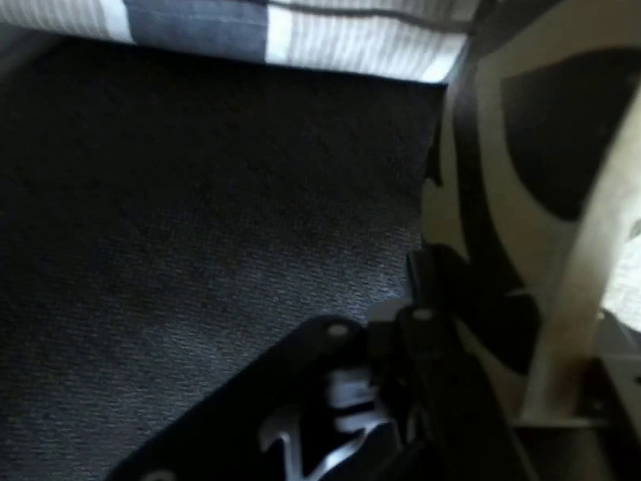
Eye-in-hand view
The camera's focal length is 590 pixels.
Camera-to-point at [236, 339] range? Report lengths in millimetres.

291

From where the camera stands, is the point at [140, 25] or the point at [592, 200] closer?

point at [592, 200]

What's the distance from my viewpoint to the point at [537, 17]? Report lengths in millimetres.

123

